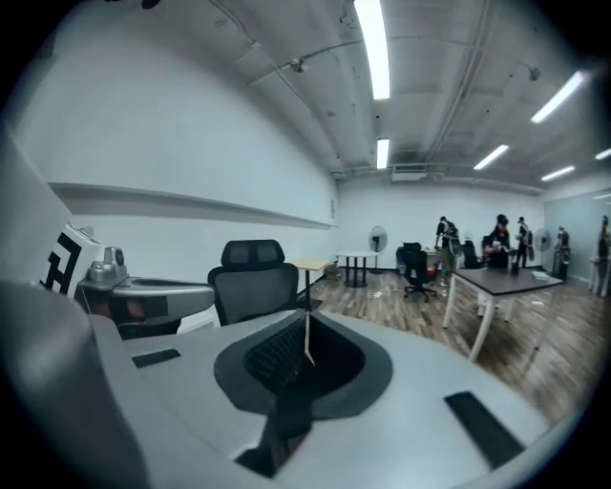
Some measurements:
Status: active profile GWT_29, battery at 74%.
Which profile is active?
GWT_29
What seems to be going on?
Unclear; people are standing near tables
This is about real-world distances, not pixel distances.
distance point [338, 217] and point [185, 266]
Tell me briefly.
About 4.27 metres apart.
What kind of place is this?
A large indoor office or workshop
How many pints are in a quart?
Two pints
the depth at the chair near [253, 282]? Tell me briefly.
Somewhere near 0.76 metres.
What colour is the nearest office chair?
Black
